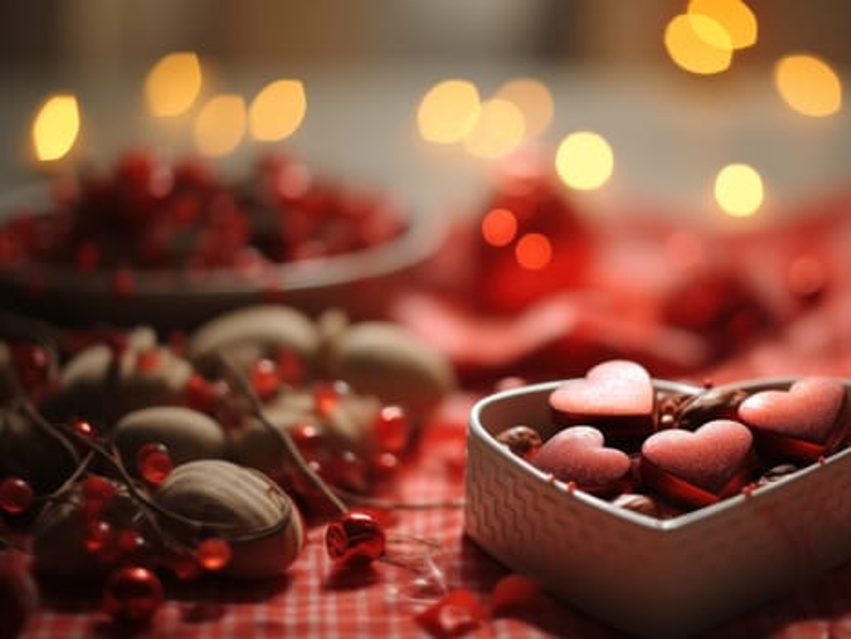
<question>Measured from the camera, is the heart-shaped candy located at 798,417 farther than the spot at 115,207? Answer in JSON.</question>
<answer>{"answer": false}</answer>
<question>The textured bowl rim located at 680,386 — depth, in metres? Answer in JSON.</question>
<answer>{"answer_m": 0.644}</answer>
<question>Hey, which is nearer the camera, the spot at 157,303 or the spot at 121,499? Answer in JSON.</question>
<answer>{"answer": "spot at 121,499"}</answer>
<question>What's the z-distance of the spot at 267,176 from the camera, in metres? Answer in JSON.</question>
<answer>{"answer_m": 0.784}</answer>
<question>Estimate how far the textured bowl rim located at 680,386 lies from the heart-shaped candy located at 798,417 in the physical scene. Give it in metres. Answer in JSON.</question>
<answer>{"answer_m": 0.052}</answer>
